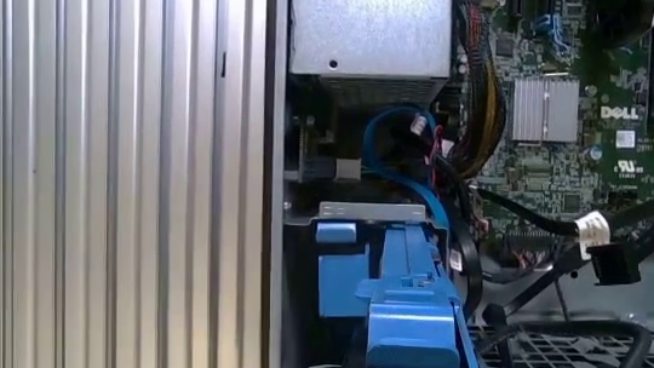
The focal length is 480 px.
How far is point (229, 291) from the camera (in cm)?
35.7
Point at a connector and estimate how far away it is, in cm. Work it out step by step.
Location: (615, 265)
Edges: (595, 268), (637, 260)
Apparent size = sqrt((637 - 595)^2 + (268 - 260)^2) = 43 px
True size: about 1.5 cm
Depth = focal length * true size / apparent size = 480 * 1.5 / 43 = 16.7 cm
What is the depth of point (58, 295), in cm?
35.9
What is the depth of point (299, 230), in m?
0.202
